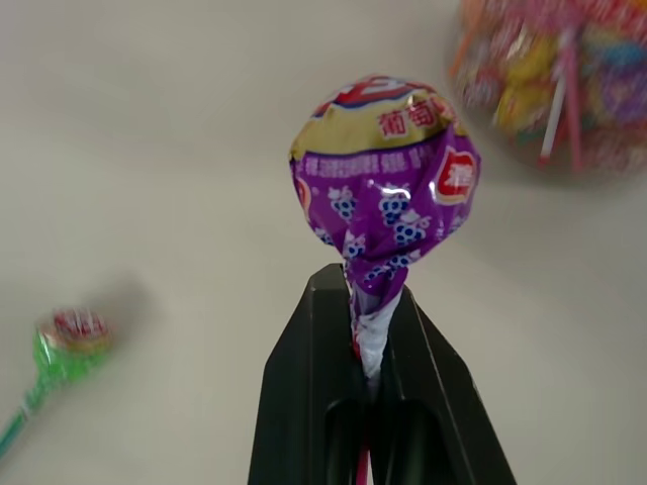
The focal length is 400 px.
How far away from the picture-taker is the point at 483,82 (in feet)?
0.628

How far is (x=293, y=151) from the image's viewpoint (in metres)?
0.066

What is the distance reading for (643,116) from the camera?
0.152 meters

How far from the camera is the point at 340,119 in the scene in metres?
0.061

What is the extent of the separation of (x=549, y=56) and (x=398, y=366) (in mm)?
153

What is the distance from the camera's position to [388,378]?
0.203 feet

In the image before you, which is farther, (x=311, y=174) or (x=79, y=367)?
(x=79, y=367)

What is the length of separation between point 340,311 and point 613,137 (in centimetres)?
16.4

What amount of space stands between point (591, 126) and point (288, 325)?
6.59 inches

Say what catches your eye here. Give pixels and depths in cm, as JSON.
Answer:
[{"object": "green lollipop", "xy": [69, 338], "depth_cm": 15.0}]

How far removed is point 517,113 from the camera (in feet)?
0.609

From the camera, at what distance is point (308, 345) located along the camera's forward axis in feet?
0.207

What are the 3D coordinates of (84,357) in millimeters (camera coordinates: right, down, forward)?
(-91, 44, 151)

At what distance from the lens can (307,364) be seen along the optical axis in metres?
0.060

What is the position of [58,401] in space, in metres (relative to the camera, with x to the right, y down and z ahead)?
(-0.106, 0.063, 0.157)

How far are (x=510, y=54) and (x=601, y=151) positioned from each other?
0.059 meters

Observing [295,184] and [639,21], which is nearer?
[295,184]
